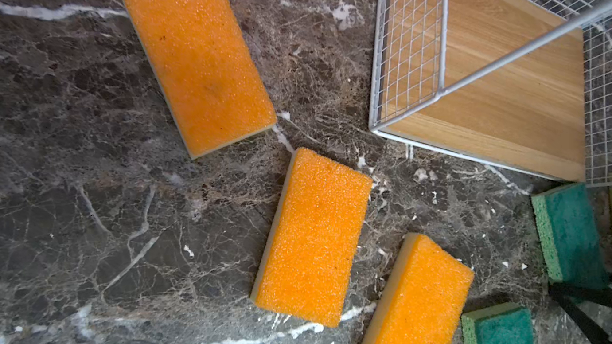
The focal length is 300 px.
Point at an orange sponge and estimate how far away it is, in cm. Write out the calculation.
Location: (178, 8)
Endpoints: (155, 72), (242, 36)
Apparent size = √((242 - 155)² + (72 - 36)²) = 94 px
Physical size ≈ 6.7 cm
Depth = focal length · physical size / apparent size = 300 · 6.7 / 94 = 21.4 cm
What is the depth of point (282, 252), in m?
0.219
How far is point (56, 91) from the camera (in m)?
0.198
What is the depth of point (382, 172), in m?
0.279
